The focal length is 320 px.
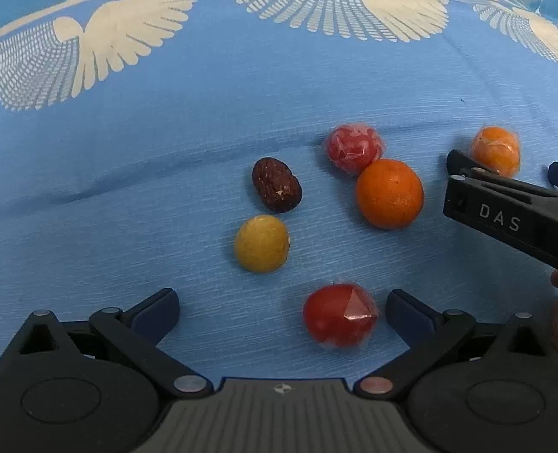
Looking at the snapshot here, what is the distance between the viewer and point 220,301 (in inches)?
5.92

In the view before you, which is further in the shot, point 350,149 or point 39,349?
point 350,149

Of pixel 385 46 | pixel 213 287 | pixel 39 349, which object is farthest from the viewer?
pixel 385 46

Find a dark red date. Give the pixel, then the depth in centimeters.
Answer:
(277, 185), 16.2 centimeters

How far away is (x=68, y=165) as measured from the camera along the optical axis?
7.27 inches

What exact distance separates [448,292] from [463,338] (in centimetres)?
8.4

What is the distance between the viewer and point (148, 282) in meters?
0.154

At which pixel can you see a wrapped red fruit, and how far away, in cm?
(340, 321), 12.6 cm

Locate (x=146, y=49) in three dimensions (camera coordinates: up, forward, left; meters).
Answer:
(0.157, 0.234, 0.120)

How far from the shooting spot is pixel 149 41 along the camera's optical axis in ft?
0.782

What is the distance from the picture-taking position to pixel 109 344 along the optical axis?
0.247 ft

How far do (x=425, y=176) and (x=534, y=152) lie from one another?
124mm

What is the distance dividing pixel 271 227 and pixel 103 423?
0.112m

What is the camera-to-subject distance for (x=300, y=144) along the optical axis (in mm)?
189

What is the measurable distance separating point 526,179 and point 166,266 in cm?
25.0

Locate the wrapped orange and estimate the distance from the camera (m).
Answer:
[496, 149], 0.165 m

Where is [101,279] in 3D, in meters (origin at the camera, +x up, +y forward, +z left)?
(-0.030, 0.153, 0.098)

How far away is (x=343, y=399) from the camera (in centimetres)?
5.6

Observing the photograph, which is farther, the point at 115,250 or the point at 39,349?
the point at 115,250

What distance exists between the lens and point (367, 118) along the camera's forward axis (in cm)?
19.9

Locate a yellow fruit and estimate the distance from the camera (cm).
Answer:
(262, 244), 14.5 cm
